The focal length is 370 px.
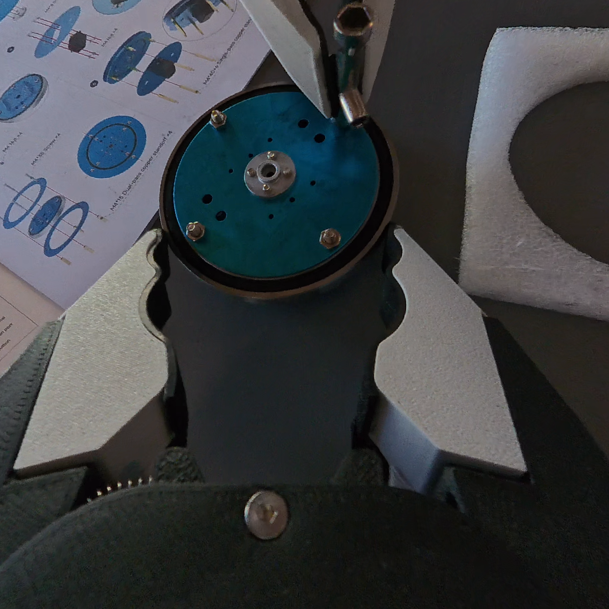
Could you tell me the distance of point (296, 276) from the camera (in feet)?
0.419

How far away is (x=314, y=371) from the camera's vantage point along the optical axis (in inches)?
5.69

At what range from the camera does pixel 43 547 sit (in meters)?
0.049

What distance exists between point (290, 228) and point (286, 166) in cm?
2.5

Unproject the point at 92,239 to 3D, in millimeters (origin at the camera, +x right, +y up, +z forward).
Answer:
(-103, 33, 168)

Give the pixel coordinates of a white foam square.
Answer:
(503, 248)

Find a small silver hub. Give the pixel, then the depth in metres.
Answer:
[269, 175], 0.134 metres

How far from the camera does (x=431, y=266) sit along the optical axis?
0.359 ft

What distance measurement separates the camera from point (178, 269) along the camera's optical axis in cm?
16.1

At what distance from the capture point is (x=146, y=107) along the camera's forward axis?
181 mm

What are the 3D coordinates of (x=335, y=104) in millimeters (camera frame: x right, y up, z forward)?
(11, 71, 121)

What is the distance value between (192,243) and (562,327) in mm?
136

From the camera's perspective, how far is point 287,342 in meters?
0.148

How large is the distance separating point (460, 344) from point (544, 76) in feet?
0.433

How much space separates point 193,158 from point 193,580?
13.5cm

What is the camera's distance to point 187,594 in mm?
47
